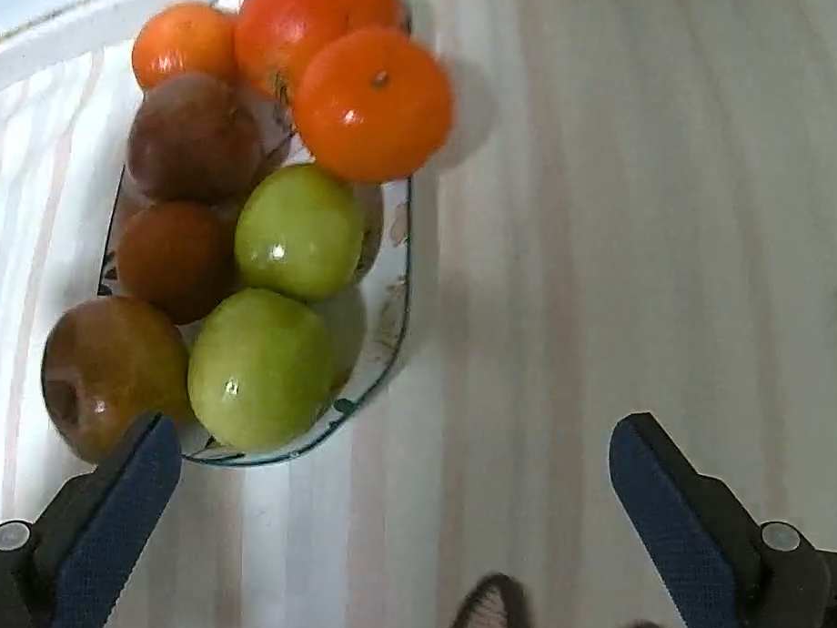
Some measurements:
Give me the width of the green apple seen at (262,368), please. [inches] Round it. 2 inches
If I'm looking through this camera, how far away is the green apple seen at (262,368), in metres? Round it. 0.19 metres
